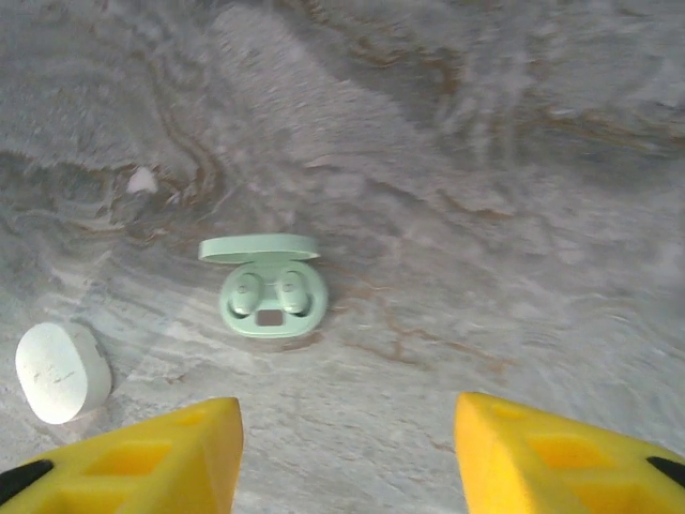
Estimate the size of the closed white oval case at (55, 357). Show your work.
Actual size: about 5.9 cm
Endpoints: (38, 323), (83, 412)
Apparent size = sqrt((83 - 38)^2 + (412 - 323)^2) = 100 px
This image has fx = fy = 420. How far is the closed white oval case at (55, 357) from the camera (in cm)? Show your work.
Distance = focal length * actual size / apparent size = 420 * 5.9 / 100 = 24.8 cm
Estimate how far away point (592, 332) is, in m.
0.207
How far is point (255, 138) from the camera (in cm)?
25.8
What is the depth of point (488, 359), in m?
0.215
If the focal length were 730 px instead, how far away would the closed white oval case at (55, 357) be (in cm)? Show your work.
Distance = focal length * actual size / apparent size = 730 * 5.9 / 100 = 43.1 cm
